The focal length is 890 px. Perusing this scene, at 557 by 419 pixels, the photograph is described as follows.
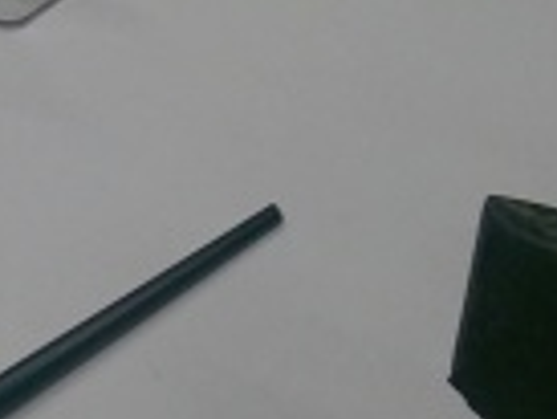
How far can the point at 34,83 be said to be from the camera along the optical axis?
0.29 m

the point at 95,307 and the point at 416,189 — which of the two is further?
the point at 416,189

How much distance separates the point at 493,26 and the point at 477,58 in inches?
0.87

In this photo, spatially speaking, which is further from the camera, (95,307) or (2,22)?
(2,22)

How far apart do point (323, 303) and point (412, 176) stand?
2.26 inches

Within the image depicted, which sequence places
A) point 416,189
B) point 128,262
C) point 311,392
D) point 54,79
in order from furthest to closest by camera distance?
point 54,79 → point 416,189 → point 128,262 → point 311,392

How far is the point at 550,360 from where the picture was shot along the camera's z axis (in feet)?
0.31

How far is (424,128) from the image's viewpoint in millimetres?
287

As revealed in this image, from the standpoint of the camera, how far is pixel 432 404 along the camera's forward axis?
21.1cm

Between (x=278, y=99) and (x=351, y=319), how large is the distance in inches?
3.58

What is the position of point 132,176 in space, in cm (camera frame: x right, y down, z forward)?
(-4.2, -1.0, 25.6)

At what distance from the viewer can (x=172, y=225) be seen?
0.24 metres

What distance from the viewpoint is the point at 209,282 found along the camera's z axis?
22.9 cm

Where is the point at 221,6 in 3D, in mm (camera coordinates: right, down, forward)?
(-22, -75, 332)

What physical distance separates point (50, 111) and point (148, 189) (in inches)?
1.90

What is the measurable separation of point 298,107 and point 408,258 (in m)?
0.07

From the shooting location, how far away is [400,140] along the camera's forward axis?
0.923 feet

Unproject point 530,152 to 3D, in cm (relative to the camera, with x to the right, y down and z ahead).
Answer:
(7.0, -1.6, 28.3)

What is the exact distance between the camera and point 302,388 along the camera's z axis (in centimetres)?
20.9

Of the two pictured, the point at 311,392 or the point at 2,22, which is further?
the point at 2,22

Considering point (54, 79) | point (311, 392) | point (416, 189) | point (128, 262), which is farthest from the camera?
point (54, 79)

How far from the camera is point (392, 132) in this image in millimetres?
284

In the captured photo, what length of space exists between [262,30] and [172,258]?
4.63 inches
